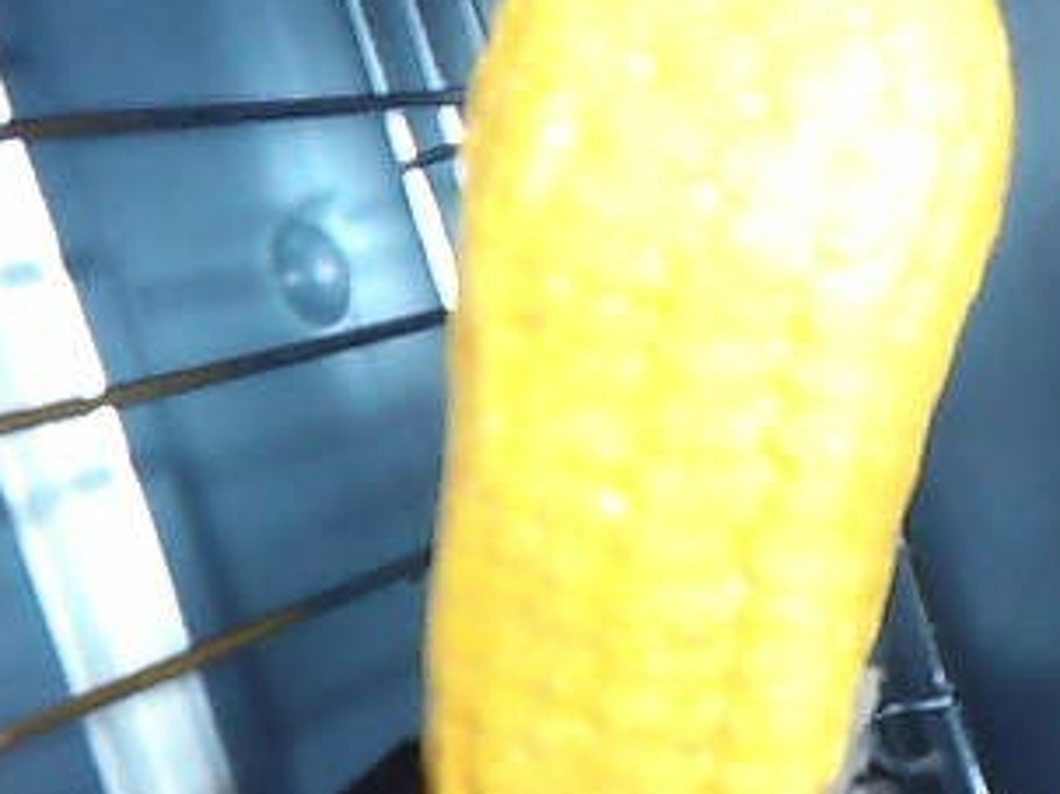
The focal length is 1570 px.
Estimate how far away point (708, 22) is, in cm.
9.5
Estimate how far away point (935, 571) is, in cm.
30.8
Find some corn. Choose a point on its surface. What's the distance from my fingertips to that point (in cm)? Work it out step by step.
Where the fingertips would meet: pixel (628, 781), depth ~ 13.4 cm
Corn: pixel (746, 89), depth ~ 9.5 cm
Ahead = object depth - fingertip depth = 9.5 - 13.4 = -3.9 cm
Right of the fingertips ~ 0.7 cm
Down from the fingertips ~ -4.9 cm
Straight-line distance = sqrt(ahead**2 + right**2 + down**2) = sqrt((-3.9)**2 + 0.7**2 + (-4.9)**2) = 6.3 cm
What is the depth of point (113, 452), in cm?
20.5
